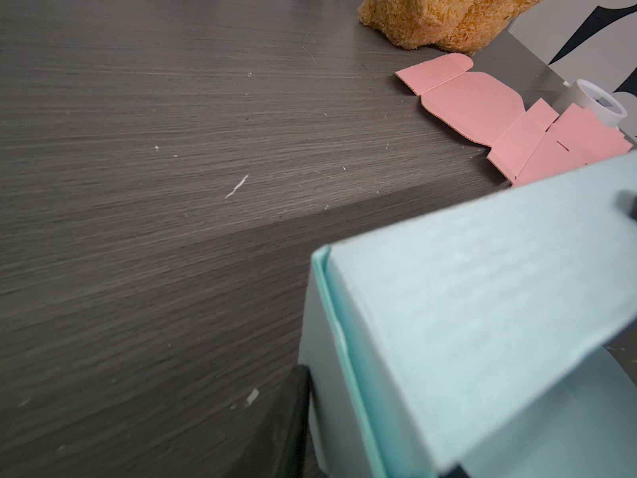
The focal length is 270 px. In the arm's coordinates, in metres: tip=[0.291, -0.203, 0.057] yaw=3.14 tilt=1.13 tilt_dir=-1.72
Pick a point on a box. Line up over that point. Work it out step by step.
Box: at (489, 290)
Spot straight below the gripper: (341, 382)
Error right in the image: about 0.021 m
Error up in the image: about 0.011 m
Image right, in the arm's axes = (cos(yaw), sin(yaw)) = (cos(3.14), sin(3.14)) = (-1.000, 0.002)
Image up, in the arm's axes = (-sin(yaw), cos(yaw)) = (-0.002, -1.000)
Move = error right * image right + error up * image up = 0.021 * (-1.000, 0.002) + 0.011 * (-0.002, -1.000) = (-0.021, -0.011) m
New position = tip + move = (0.291, -0.203) + (-0.021, -0.011) = (0.270, -0.214) m
Distance to move = sqrt((-0.021)^2 + (-0.011)^2) = 0.024 m
Lined up already (within 0.02 m)? 0.024 >= 0.02, so no
